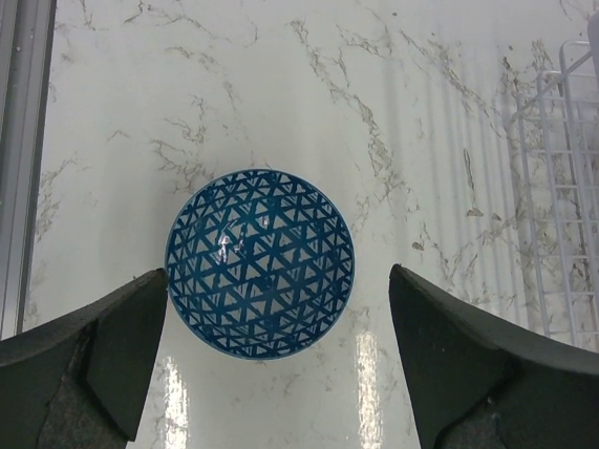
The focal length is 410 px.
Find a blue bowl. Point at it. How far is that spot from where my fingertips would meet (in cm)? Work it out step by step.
Where the fingertips would meet: pixel (277, 278), depth ≈ 14.9 cm
Blue bowl: pixel (260, 264), depth ≈ 30.1 cm
Ahead = object depth - fingertip depth = 30.1 - 14.9 = 15.2 cm
Right of the fingertips ≈ -1.4 cm
Down from the fingertips ≈ 0.9 cm
Distance = √(ahead² + right² + down²) = √(15.2² + (-1.4)² + 0.9²) = 15.3 cm
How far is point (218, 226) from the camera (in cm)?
29.0
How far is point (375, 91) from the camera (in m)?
0.353
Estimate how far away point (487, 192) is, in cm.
35.4
